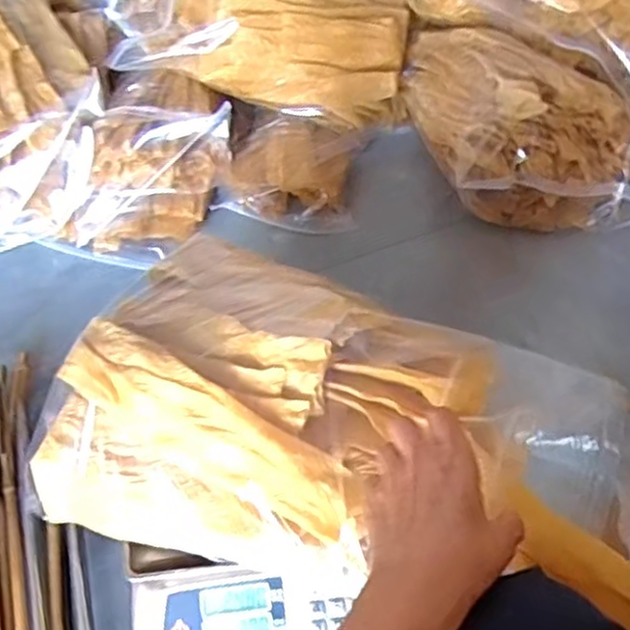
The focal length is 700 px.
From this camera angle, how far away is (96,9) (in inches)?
50.11

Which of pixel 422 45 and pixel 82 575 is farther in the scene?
pixel 422 45

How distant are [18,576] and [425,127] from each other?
34.89 inches

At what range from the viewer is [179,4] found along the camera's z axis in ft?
3.789

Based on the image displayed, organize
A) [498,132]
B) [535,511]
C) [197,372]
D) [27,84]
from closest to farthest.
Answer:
[535,511]
[197,372]
[498,132]
[27,84]

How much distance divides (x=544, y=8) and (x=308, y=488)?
94.8 cm

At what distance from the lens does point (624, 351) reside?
1018 millimetres

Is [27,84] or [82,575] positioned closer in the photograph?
[82,575]

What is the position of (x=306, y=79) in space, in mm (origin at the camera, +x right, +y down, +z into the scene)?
(-14, -394, 1158)

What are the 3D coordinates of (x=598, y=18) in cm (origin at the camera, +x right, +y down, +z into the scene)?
(45.2, -47.2, 108.6)

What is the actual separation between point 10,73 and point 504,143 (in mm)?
793

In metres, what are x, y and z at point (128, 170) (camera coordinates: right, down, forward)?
(-0.289, -0.225, 1.087)

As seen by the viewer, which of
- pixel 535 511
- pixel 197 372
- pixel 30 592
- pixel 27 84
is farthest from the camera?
pixel 27 84

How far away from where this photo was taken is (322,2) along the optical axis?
1.115 m

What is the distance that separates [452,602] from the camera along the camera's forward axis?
34.0 cm

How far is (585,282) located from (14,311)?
0.871m

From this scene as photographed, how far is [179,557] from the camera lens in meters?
0.695

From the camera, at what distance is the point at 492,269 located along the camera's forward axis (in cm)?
110.3

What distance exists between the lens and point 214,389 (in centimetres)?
59.6

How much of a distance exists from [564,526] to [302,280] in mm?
347

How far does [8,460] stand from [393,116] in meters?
0.851

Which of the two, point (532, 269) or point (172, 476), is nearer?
point (172, 476)

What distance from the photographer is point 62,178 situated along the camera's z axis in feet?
3.613
